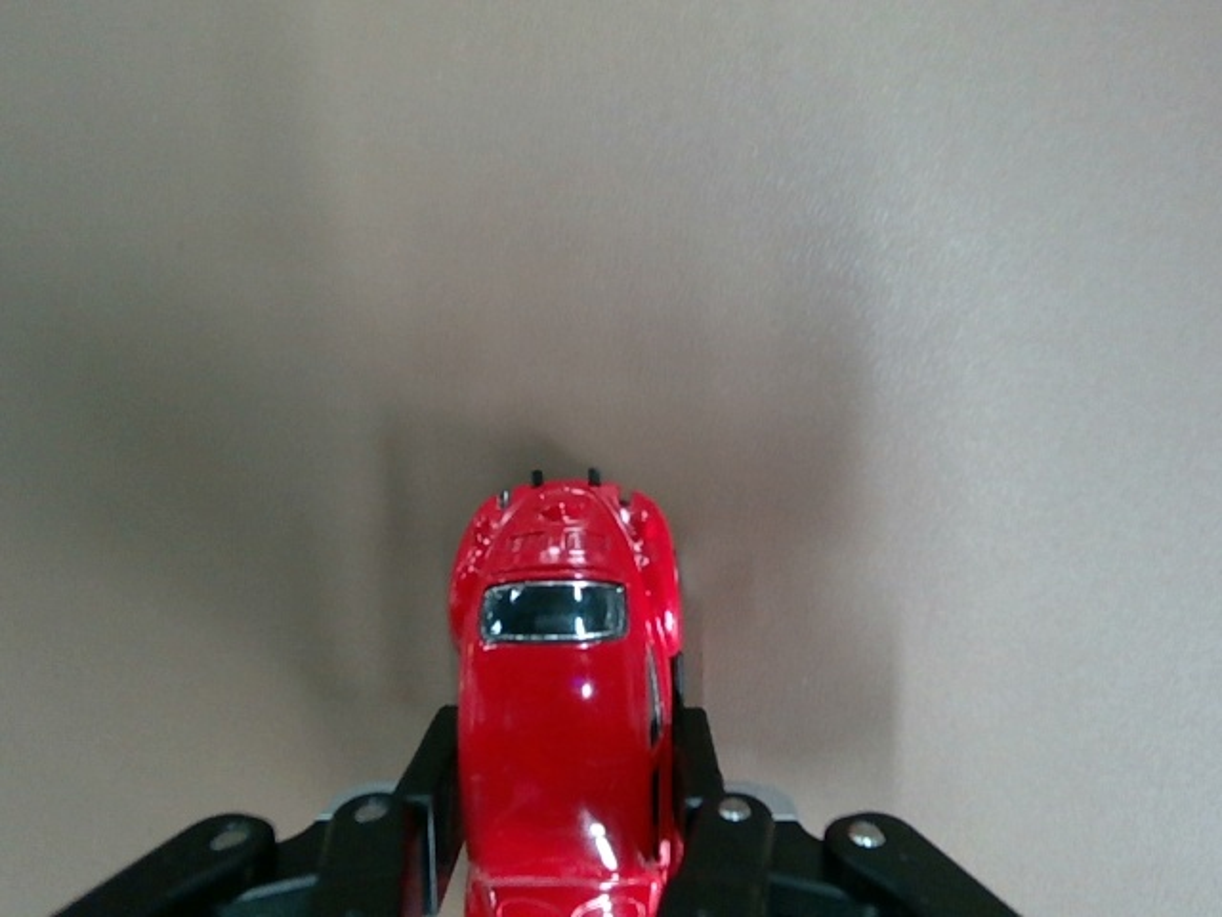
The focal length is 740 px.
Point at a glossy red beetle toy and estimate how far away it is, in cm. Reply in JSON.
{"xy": [566, 616], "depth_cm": 12.6}
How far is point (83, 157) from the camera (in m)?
0.166
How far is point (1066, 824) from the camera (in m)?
0.152
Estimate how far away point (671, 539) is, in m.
0.145
